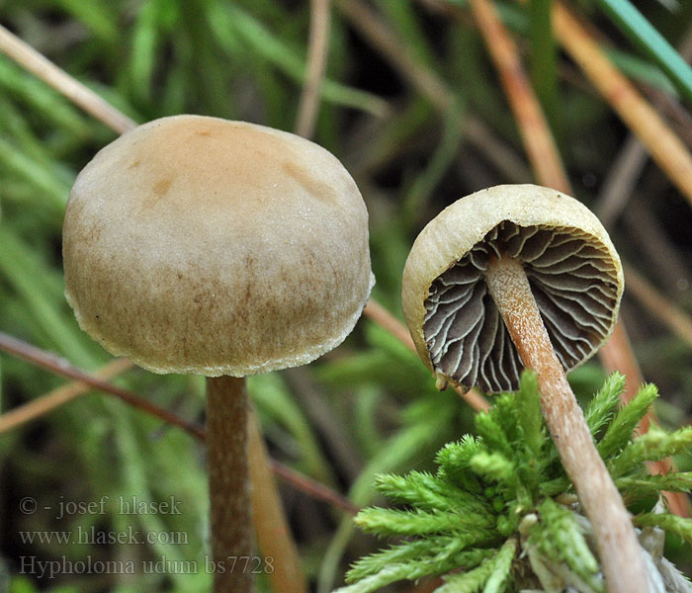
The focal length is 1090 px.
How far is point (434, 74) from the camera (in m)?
0.081
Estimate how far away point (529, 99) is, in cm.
6.9
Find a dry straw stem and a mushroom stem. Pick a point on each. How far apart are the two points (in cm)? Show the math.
Dry straw stem: at (408, 343), depth ≈ 6.5 cm
Mushroom stem: at (228, 483), depth ≈ 5.5 cm
Offset across the image ≈ 1.2 cm
Depth offset = 6.5 - 5.5 = 1.0 cm
Straight-line distance = sqrt(offset across the image^2 + depth offset^2) = sqrt(1.2^2 + 1.0^2) = 1.6 cm
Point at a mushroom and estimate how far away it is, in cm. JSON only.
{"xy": [217, 274], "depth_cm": 4.5}
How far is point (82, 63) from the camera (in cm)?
7.8
